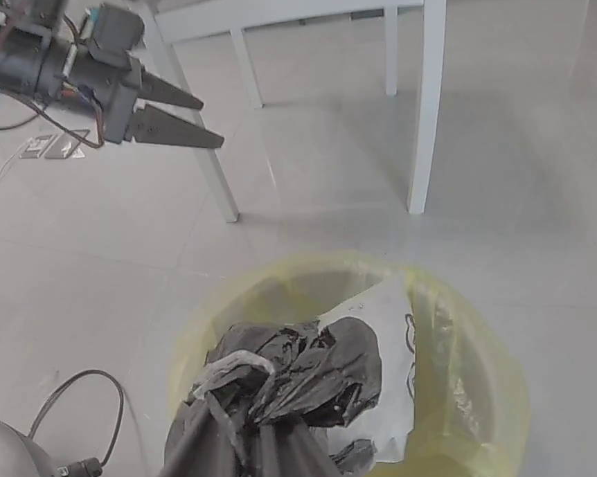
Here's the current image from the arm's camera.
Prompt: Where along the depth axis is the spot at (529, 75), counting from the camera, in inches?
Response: 32.0

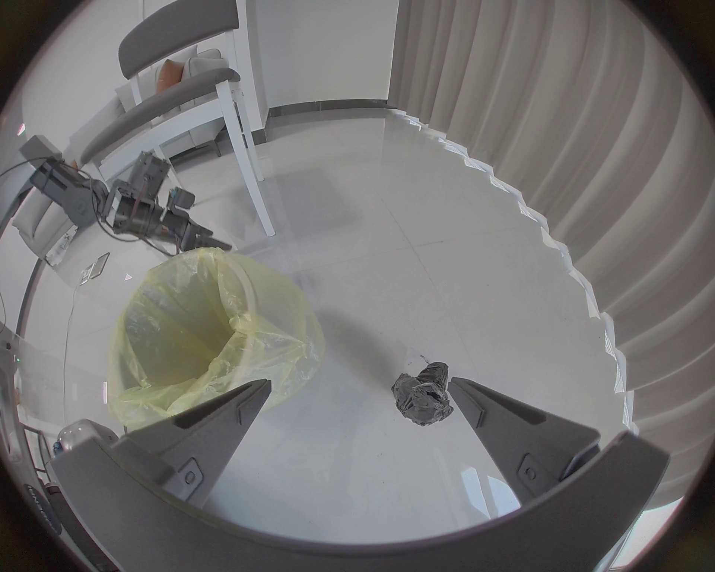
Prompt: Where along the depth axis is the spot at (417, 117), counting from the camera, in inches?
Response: 48.8

